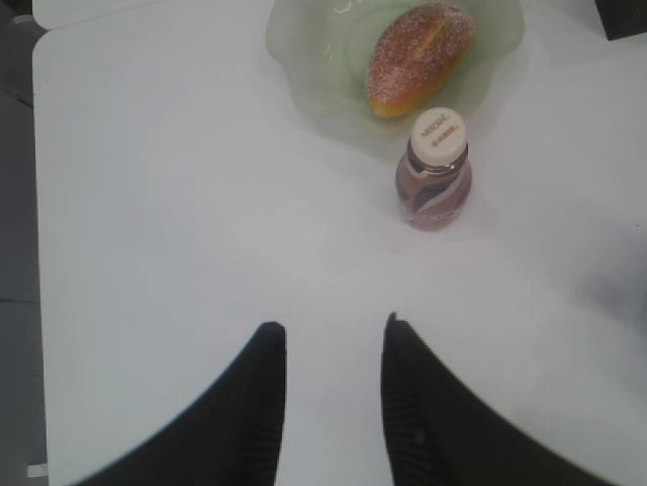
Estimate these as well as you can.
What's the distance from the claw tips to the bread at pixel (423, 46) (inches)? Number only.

14

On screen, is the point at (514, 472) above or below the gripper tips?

below

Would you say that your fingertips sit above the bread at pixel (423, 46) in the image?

no

